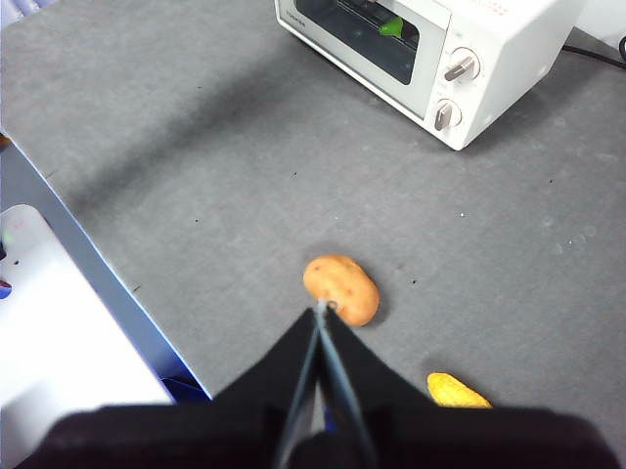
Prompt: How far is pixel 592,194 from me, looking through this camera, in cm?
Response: I'd say 57.6 centimetres.

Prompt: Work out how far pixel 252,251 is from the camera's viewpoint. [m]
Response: Close to 0.543 metres.

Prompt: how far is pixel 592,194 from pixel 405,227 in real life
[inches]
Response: Approximately 9.8 inches.

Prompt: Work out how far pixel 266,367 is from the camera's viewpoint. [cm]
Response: The camera is 9.2 centimetres from pixel 266,367.

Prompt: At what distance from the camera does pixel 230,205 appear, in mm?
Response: 574 millimetres.

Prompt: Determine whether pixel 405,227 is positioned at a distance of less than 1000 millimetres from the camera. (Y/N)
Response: Y

